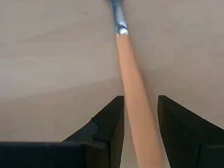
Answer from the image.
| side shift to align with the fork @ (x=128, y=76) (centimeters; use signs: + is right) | -0.4 |
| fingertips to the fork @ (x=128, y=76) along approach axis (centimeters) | 5.2 |
